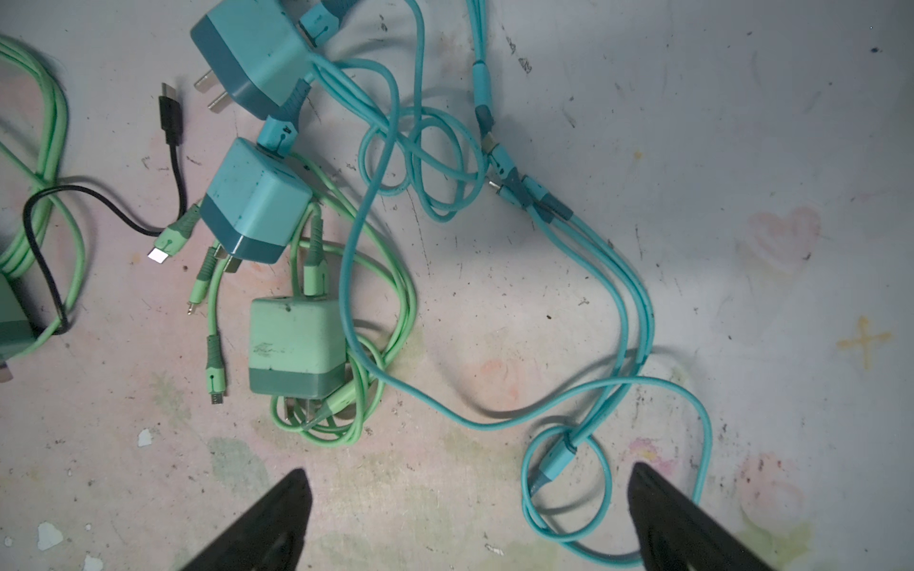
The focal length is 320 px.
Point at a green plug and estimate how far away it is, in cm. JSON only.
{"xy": [214, 348], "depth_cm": 19.2}
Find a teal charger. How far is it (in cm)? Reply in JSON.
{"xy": [258, 197], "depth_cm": 15.1}
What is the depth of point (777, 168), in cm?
16.7
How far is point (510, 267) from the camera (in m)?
0.180
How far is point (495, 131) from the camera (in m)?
0.176
